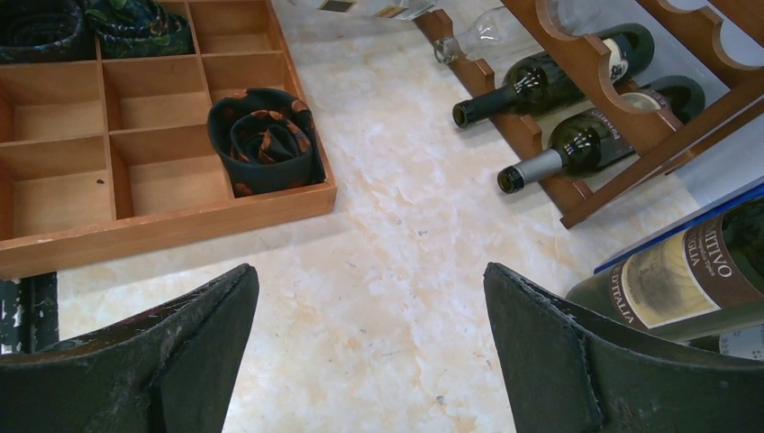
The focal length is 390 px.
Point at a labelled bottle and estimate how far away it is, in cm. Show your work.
Position in the image: (683, 290)
Endpoints: (662, 241), (705, 336)
Apparent size = √((705 - 662)² + (336 - 241)²) = 104 px
True size ≈ 7.1 cm
Distance = focal length × true size / apparent size = 390 × 7.1 / 104 = 26.6 cm
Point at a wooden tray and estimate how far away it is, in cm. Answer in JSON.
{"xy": [115, 185], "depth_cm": 30.1}
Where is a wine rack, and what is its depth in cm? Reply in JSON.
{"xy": [667, 142], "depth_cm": 32.0}
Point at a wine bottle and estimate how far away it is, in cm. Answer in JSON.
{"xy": [590, 146], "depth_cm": 42.4}
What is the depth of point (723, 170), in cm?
48.9
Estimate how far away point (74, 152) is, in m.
0.319
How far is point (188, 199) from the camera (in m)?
0.353
